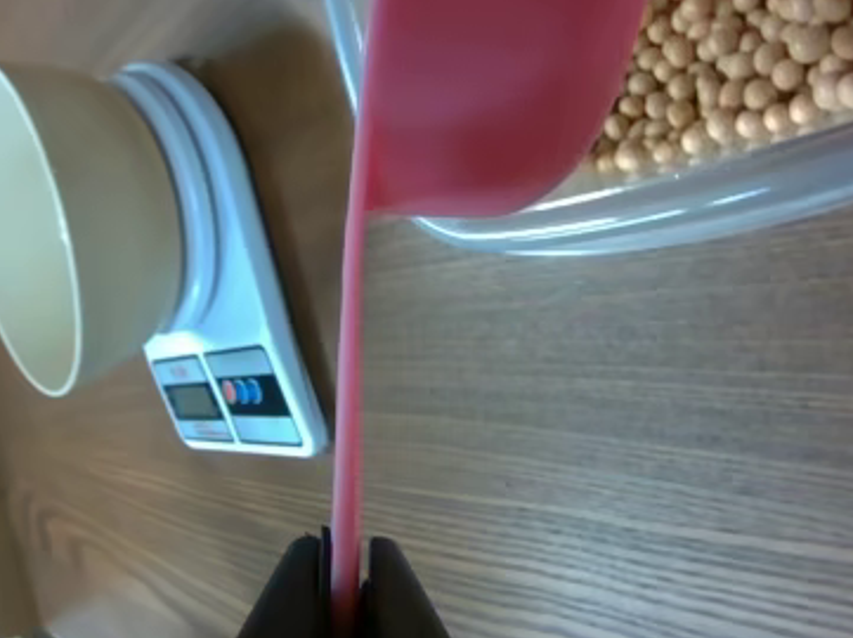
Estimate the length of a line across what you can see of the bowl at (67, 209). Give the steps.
Real span ≈ 13.6 cm
Opposite edges: (33, 68), (107, 366)
Span in pixels = √((107 − 33)² + (366 − 68)²) = 307 px
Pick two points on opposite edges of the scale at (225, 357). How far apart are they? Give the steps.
Real span ≈ 21.4 cm
Opposite edges: (136, 64), (254, 452)
Span in pixels = √((254 − 136)² + (452 − 64)²) = 406 px
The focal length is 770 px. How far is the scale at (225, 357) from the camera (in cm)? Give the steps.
Depth = focal length × real span ÷ span in pixels = 770 × 21.4 ÷ 406 = 40.6 cm
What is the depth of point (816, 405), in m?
0.201
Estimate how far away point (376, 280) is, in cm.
32.8
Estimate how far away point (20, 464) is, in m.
0.957
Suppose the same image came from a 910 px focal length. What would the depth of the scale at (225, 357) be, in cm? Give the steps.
Depth = focal length × real span ÷ span in pixels = 910 × 21.4 ÷ 406 = 48.0 cm
